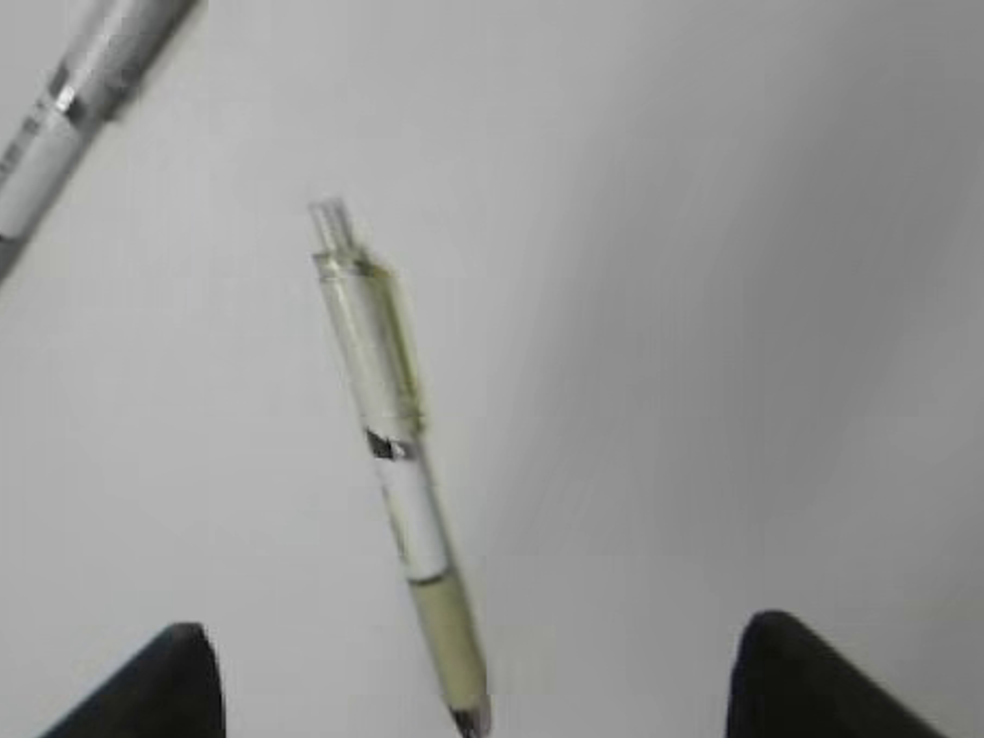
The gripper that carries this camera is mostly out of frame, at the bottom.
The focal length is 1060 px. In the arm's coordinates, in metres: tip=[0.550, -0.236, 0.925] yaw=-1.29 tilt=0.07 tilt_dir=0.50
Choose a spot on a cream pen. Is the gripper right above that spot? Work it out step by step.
Cream pen: pixel (400, 467)
Going straight down, the gripper lands at: (479, 376)
Error right in the image: about -0.019 m
Error up in the image: about -0.020 m
Image right, in the arm's axes = (cos(yaw), sin(yaw)) = (cos(-1.29), sin(-1.29)) = (0.277, -0.961)
Image up, in the arm's axes = (-sin(yaw), cos(yaw)) = (0.961, 0.277)
Move = error right * image right + error up * image up = -0.019 * (0.277, -0.961) + (-0.020) * (0.961, 0.277) = (-0.024, 0.013) m
Goal = tip + move = (0.550, -0.236) + (-0.024, 0.013) = (0.526, -0.223) m
Distance to move = sqrt((-0.024)^2 + 0.013^2) = 0.027 m
Lined up (within 0.02 m)? 0.027 >= 0.02, so no
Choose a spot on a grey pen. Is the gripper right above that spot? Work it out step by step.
Grey pen: pixel (20, 185)
Going straight down, the gripper lands at: (479, 376)
Error right in the image: about -0.100 m
Error up in the image: about 0.044 m
Image right, in the arm's axes = (cos(yaw), sin(yaw)) = (cos(-1.29), sin(-1.29)) = (0.277, -0.961)
Image up, in the arm's axes = (-sin(yaw), cos(yaw)) = (0.961, 0.277)
Move = error right * image right + error up * image up = -0.100 * (0.277, -0.961) + 0.044 * (0.961, 0.277) = (0.015, 0.108) m
Goal = tip + move = (0.550, -0.236) + (0.015, 0.108) = (0.565, -0.128) m
Distance to move = sqrt(0.015^2 + 0.108^2) = 0.109 m
Lined up (within 0.02 m)? 0.109 >= 0.02, so no
